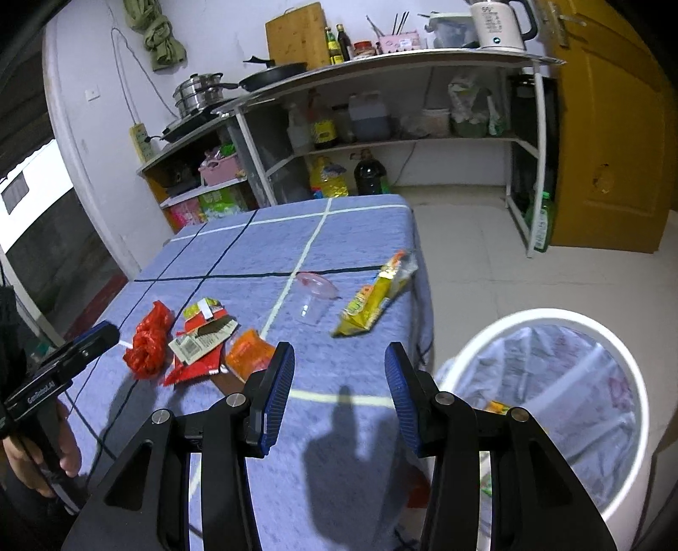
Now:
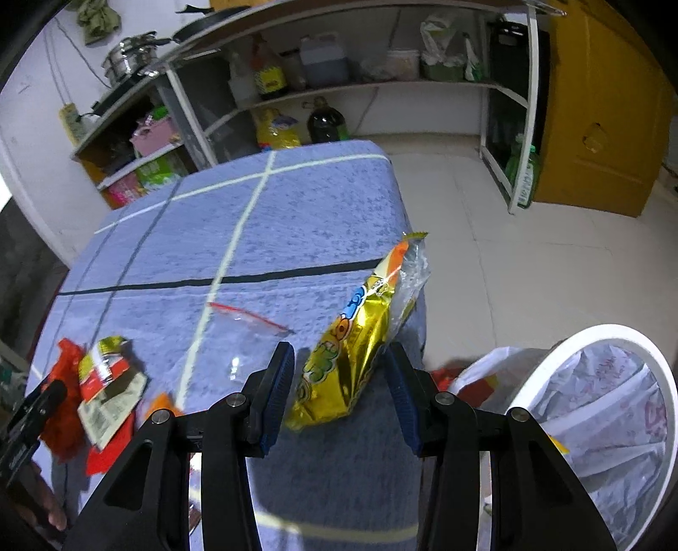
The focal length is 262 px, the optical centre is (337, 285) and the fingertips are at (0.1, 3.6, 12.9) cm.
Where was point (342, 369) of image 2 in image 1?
[365, 306]
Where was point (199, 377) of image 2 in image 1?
[279, 321]
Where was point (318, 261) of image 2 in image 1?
[358, 265]
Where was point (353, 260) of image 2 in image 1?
[377, 264]
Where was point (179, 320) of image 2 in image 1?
[264, 293]
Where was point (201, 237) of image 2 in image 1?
[279, 250]
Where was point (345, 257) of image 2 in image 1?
[373, 263]
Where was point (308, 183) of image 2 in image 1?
[354, 222]
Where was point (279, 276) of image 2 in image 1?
[334, 272]
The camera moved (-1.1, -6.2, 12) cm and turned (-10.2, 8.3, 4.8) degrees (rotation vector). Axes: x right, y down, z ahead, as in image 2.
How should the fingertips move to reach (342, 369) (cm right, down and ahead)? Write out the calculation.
Match in image 1: (365, 306)
Lens distortion: small
Without the rotation = (365, 306) rotated by (10.2, -8.3, -4.8) degrees = (327, 258)
Disparity in y = 258 - 369 = -111 px
Pixels from centre = 258 - 285 = -27 px
Depth = (focal length * move down - pixels from centre * move ahead) / disparity = (262 * (-6.2) - (-27) * 12) / (-111) = (-1624.4 - (-324)) / (-111) = -1300.4 / (-111) = 11.7 cm
Right of the camera ~ 0.2 cm
Down from the camera ~ 3.9 cm
From the fingertips = (right, down, depth) - fingertips = (0.2, 3.9, 11.7) - (0.1, 3.6, 12.9) = (0.1, 0.3, -1.2) cm
Between the fingers? yes
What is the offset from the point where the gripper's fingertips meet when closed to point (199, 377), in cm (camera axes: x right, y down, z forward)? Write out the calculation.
Match in image 1: (279, 321)
Lens distortion: too large to triangulate
Depth by eye ~ 14.3 cm
Right of the camera ~ -8.8 cm
Down from the camera ~ 5.9 cm
From the fingertips = (right, down, depth) - fingertips = (-8.8, 5.9, 14.3) - (0.1, 3.6, 12.9) = (-8.9, 2.3, 1.4) cm
Between the fingers? no
